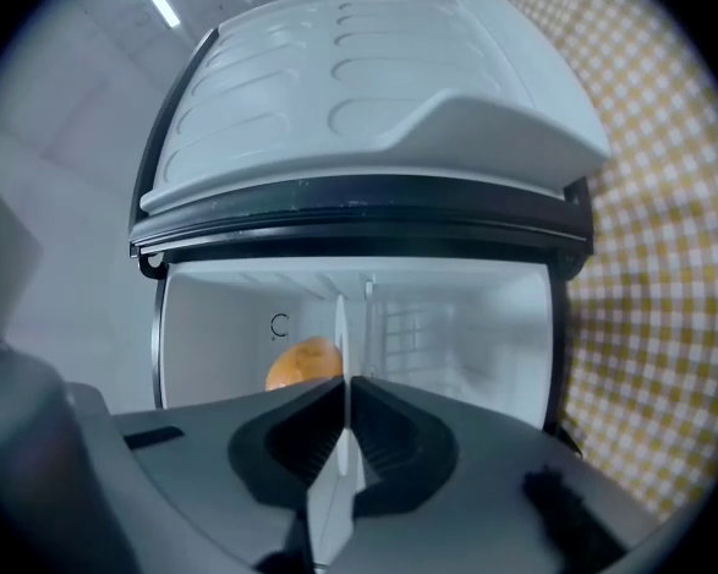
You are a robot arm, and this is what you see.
[request] The spot at (192, 397) nearer to the lens than the spot at (321, 124)?
Options: No | Yes
[reply] No
[request] camera to the spot at (406, 312) distance pls
Options: 335 mm | 171 mm
[reply] 335 mm
[request] Figure out whether the spot at (467, 185) or the spot at (431, 321) is nearer the camera.
Options: the spot at (467, 185) | the spot at (431, 321)
[reply] the spot at (467, 185)
[request] how far away is the spot at (467, 185) from the spot at (406, 312)
Options: 177 mm | 266 mm
[reply] 266 mm
